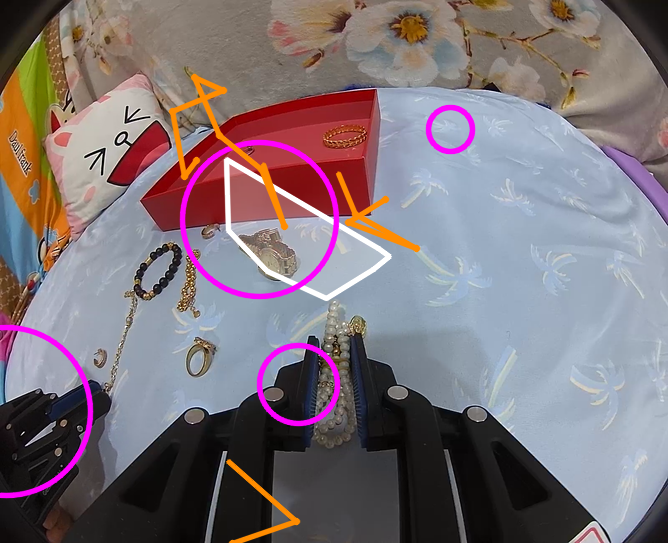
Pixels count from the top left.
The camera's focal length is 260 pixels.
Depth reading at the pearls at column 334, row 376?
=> Around 0.113 m.
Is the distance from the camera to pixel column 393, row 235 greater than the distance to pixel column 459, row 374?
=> Yes.
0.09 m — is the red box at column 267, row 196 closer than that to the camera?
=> No.
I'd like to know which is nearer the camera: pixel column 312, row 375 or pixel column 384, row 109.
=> That would be pixel column 312, row 375.
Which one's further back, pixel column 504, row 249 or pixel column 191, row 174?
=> Pixel column 191, row 174, I'd say.
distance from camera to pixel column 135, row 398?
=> 0.123 m.
